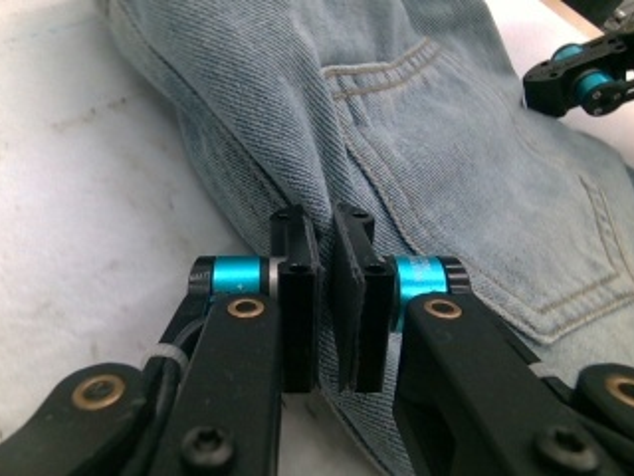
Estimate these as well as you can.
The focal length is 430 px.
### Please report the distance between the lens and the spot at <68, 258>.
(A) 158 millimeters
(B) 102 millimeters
B

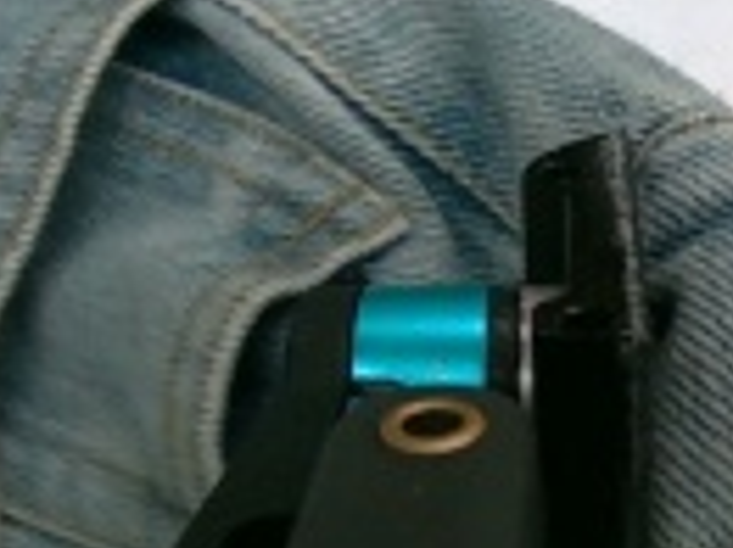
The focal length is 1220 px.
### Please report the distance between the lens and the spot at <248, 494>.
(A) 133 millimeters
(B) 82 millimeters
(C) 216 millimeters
B

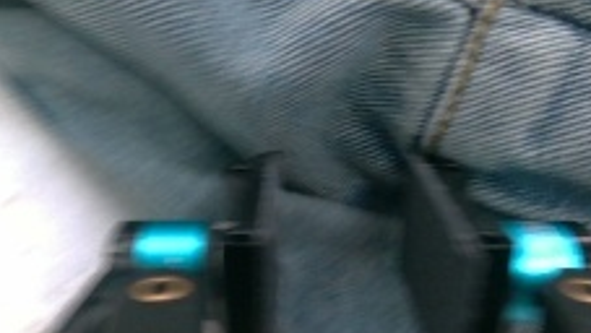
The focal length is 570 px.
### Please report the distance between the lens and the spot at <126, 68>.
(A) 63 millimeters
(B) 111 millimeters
B

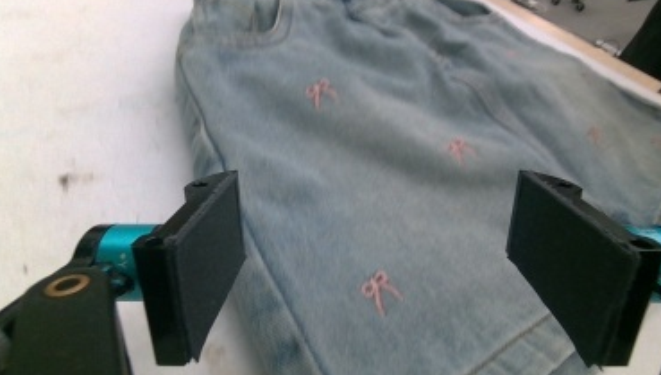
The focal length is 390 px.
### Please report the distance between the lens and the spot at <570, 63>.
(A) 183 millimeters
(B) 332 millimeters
B

